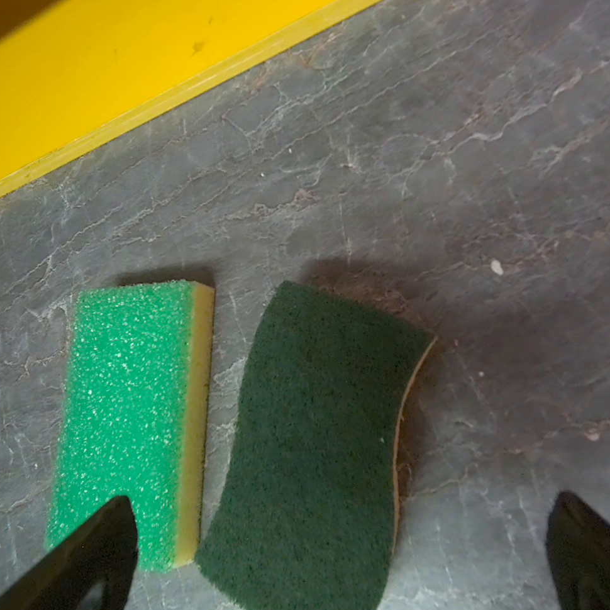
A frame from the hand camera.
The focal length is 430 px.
Question: For an arm entering from the right edge of the camera's view, which of the dark green wavy sponge at [294, 552] or the bright green-topped rectangular sponge at [131, 447] is first in line?
Answer: the dark green wavy sponge

Question: Suppose the image is mirrored so that its left and right trade places. Is the bright green-topped rectangular sponge at [131, 447] then on the right or left side?
Answer: right

Question: Picture a shutter sliding up over the image from the bottom. Which gets covered first: the dark green wavy sponge at [294, 552] or the bright green-topped rectangular sponge at [131, 447]?
Answer: the dark green wavy sponge

